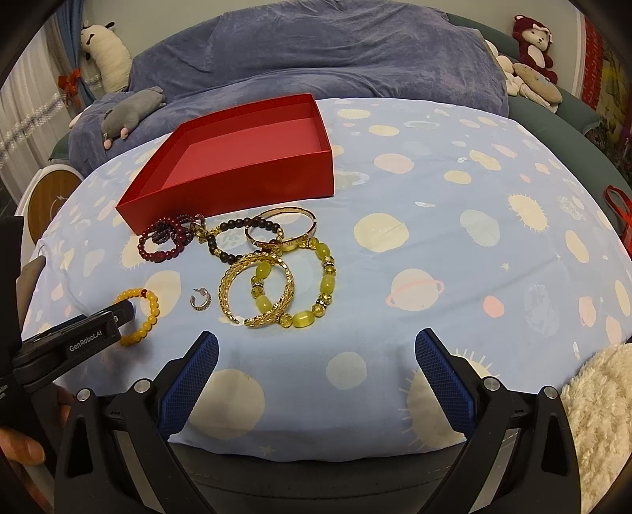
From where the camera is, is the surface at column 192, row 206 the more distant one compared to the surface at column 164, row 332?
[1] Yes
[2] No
1
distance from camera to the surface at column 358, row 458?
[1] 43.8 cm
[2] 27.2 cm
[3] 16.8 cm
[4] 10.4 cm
4
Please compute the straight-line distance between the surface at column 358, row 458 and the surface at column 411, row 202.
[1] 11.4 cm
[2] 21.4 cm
2
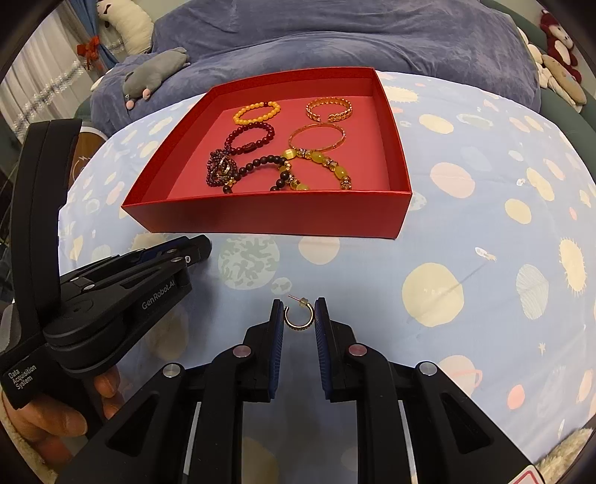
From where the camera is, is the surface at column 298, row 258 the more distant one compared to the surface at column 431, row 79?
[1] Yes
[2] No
2
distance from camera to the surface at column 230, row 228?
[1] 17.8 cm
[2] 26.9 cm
1
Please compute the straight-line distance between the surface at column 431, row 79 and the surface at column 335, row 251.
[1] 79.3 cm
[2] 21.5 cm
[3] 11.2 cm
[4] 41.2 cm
4
